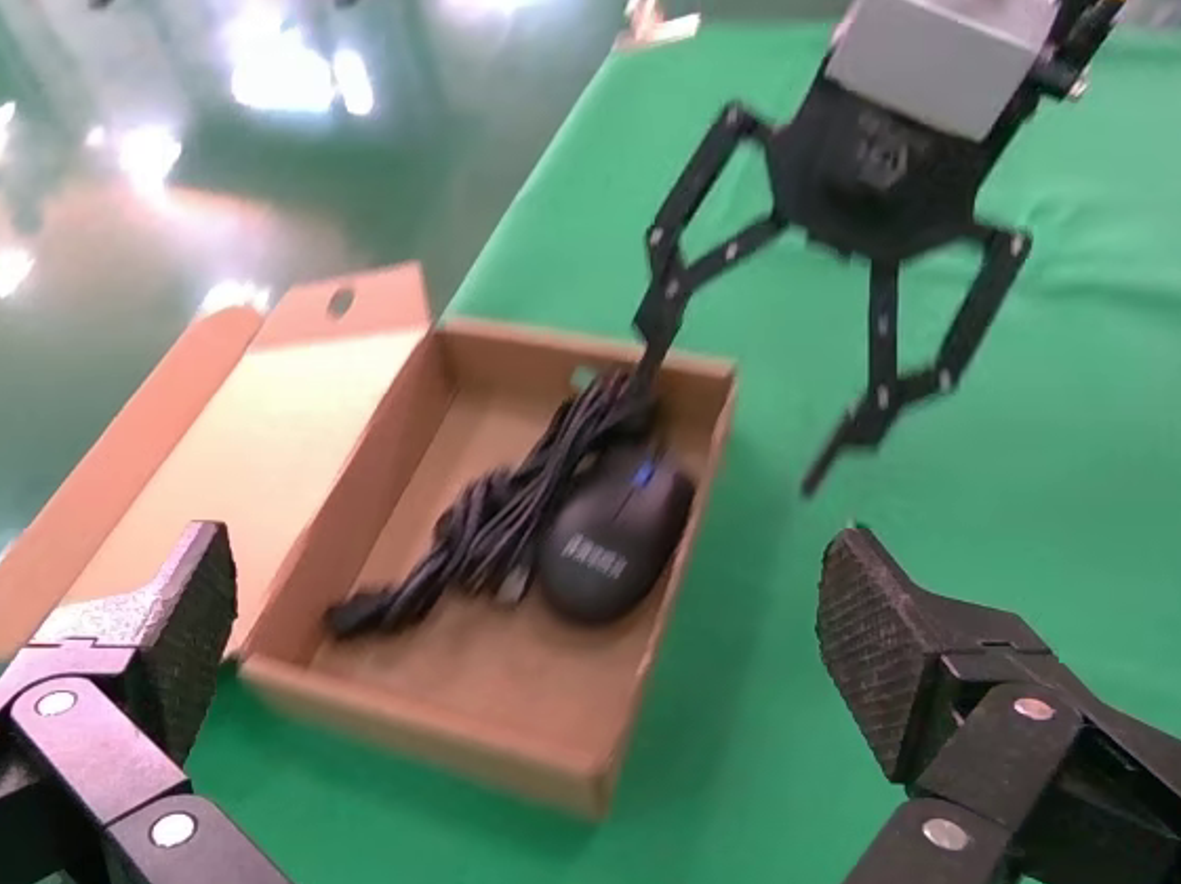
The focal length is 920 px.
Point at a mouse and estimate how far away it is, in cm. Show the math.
Location: (615, 531)
Edges: (562, 616), (665, 457)
Size in the image = √((665 − 562)² + (616 − 457)²) = 189 px
Physical size ≈ 10.5 cm
Distance from the camera = focal length × physical size ÷ size in the image = 920 × 10.5 ÷ 189 = 51.1 cm
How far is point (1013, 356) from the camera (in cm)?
53.6
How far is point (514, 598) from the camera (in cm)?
48.6
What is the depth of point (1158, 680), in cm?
41.0
